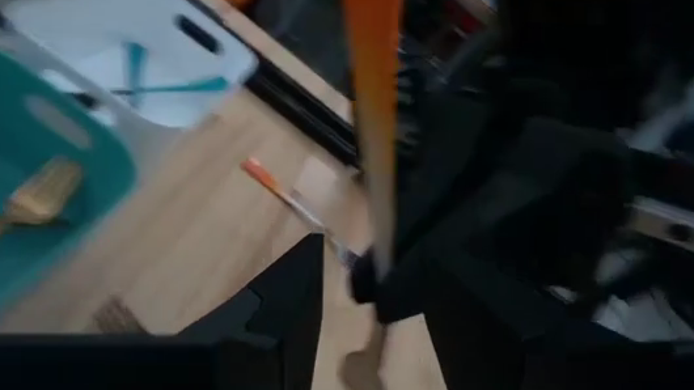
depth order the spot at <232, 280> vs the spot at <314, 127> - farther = The spot at <314, 127>.
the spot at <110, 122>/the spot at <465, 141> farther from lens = The spot at <110, 122>.
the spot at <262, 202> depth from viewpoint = 44cm.
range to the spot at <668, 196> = 14cm.
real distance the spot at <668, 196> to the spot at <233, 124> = 44cm.
